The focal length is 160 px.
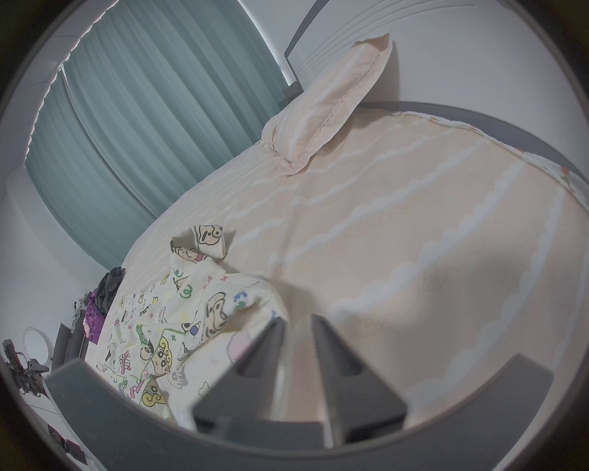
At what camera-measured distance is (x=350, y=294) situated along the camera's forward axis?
0.378ft

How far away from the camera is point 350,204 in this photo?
180mm

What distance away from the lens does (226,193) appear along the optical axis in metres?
0.436

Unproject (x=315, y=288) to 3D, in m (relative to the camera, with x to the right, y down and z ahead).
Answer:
(0.018, 0.045, 0.132)

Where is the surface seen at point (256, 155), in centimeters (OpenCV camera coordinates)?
(-15.6, -33.4, 60.8)

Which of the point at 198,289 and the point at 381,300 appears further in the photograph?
the point at 198,289

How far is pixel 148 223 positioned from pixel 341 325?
80.95 inches

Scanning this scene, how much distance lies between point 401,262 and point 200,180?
64.12 inches

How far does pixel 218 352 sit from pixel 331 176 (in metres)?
0.263

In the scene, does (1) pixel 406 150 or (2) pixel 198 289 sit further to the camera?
(1) pixel 406 150

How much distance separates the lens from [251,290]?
0.110 metres

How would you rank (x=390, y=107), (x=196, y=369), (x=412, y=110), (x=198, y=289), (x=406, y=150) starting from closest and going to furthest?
1. (x=196, y=369)
2. (x=198, y=289)
3. (x=406, y=150)
4. (x=412, y=110)
5. (x=390, y=107)

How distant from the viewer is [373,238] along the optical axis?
138 millimetres

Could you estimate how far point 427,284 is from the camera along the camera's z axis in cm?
9.2

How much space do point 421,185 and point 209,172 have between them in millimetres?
1562

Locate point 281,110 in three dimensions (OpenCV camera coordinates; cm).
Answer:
(-11.3, -113.2, 120.0)

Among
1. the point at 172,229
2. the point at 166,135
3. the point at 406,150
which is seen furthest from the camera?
the point at 166,135

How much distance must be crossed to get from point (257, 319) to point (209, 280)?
100 millimetres

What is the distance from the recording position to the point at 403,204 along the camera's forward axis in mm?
145

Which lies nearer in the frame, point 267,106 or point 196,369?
point 196,369

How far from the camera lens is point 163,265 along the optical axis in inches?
12.99

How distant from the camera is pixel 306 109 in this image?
30.1 cm

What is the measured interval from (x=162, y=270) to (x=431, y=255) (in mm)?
489
